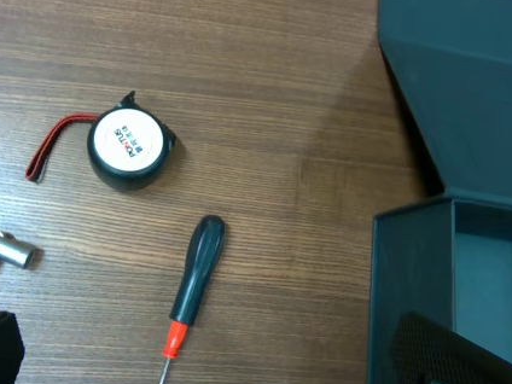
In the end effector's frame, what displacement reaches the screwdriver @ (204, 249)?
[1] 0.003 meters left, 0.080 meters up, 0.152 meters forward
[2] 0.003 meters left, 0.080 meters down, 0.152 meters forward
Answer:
[2]
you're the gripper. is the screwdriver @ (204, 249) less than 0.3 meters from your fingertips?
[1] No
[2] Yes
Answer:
[2]
